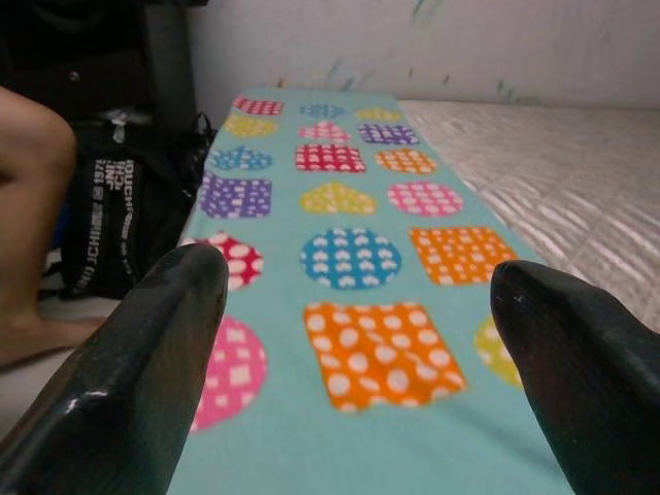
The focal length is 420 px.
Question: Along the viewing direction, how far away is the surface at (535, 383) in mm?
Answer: Roughly 82 millimeters

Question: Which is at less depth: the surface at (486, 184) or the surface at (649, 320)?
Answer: The surface at (649, 320)

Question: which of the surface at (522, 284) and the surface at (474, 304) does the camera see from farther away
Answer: The surface at (474, 304)

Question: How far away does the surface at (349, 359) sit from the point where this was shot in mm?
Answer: Roughly 394 millimeters

